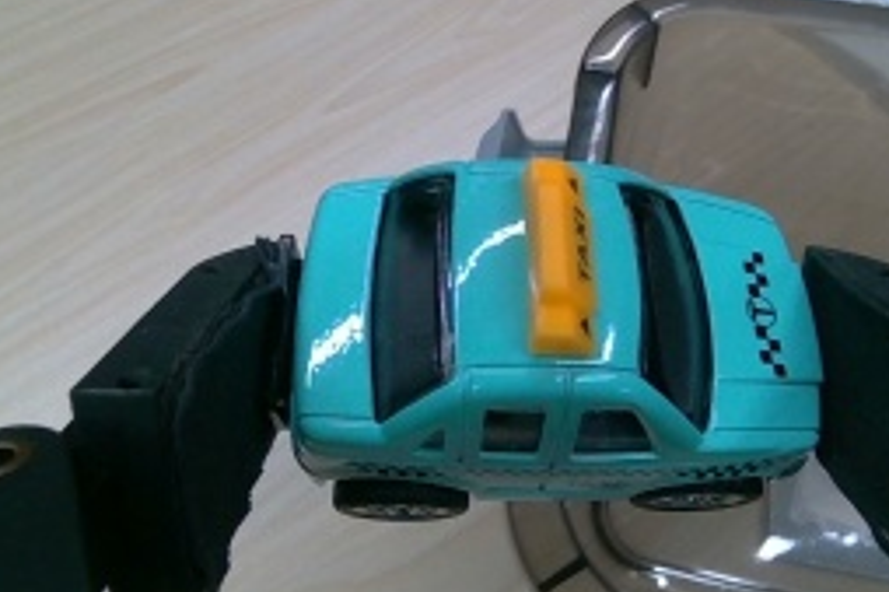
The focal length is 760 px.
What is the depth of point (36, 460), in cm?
6.3
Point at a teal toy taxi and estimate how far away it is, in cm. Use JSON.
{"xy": [551, 341], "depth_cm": 7.2}
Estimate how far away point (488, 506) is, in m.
0.266
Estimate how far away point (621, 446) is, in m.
0.079
